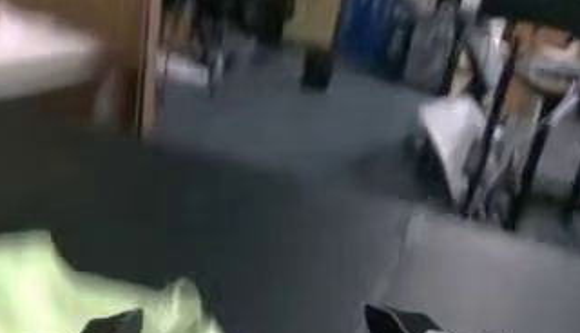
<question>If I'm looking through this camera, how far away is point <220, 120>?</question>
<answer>Close to 382.8 centimetres.</answer>
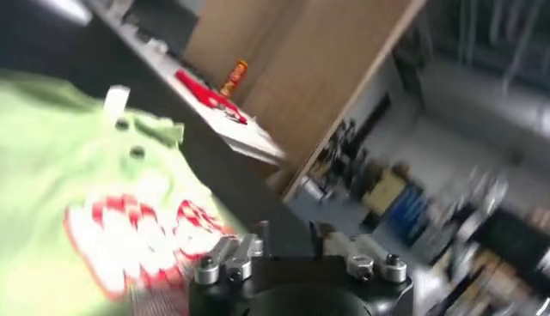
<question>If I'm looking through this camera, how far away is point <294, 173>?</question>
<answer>Close to 121.9 centimetres.</answer>
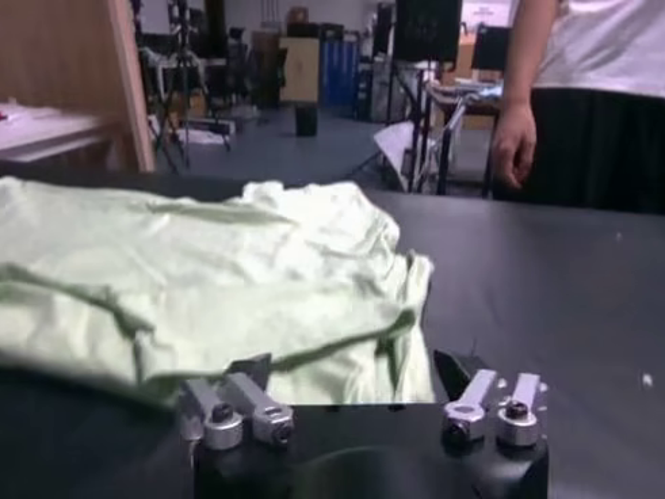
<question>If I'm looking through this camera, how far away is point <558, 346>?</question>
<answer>Close to 31.0 centimetres.</answer>
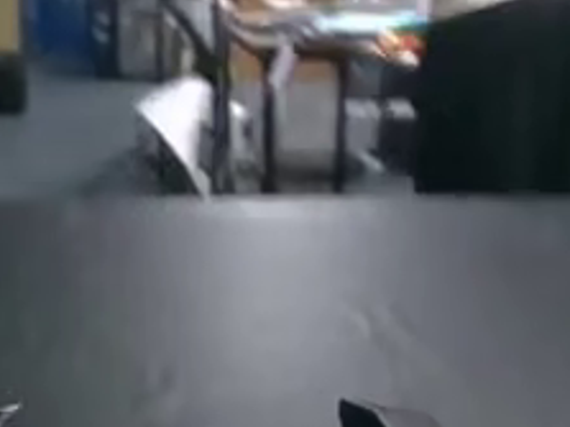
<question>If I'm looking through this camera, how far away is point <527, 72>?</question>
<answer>Close to 103.5 centimetres.</answer>
